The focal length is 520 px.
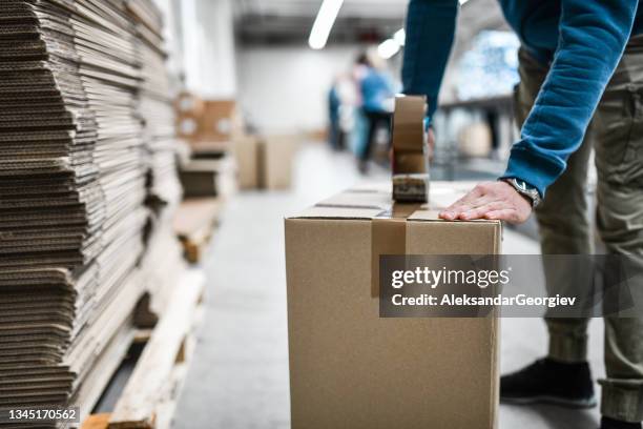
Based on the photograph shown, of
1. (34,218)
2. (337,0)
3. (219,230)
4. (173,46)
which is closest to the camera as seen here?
(34,218)

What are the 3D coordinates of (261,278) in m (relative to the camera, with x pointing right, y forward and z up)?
(-0.32, 2.73, -0.34)

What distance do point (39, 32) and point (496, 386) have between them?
1.10m

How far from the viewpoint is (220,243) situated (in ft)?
11.6

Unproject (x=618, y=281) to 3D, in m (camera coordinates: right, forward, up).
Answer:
(0.66, 1.15, -0.15)

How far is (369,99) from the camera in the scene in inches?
274

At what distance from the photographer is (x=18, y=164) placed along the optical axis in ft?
3.46

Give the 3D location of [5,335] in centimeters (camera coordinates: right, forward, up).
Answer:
(-67, 109, -26)

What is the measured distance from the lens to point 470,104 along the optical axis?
535 centimetres

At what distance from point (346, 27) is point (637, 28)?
17102 millimetres

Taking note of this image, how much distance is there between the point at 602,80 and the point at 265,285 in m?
1.94

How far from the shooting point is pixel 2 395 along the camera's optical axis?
110 cm

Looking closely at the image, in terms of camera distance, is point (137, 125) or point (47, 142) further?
point (137, 125)

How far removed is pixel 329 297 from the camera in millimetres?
949

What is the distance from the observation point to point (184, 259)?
2.92m

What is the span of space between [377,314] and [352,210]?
0.66ft

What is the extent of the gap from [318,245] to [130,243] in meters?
0.96

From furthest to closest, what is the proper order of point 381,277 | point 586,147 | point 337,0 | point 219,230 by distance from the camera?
point 219,230, point 337,0, point 586,147, point 381,277

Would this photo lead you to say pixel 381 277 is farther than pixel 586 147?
No

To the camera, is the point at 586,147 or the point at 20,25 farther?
the point at 586,147

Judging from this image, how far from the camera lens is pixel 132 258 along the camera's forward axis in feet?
5.50

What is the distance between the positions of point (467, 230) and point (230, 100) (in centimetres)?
436

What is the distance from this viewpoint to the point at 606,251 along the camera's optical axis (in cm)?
120
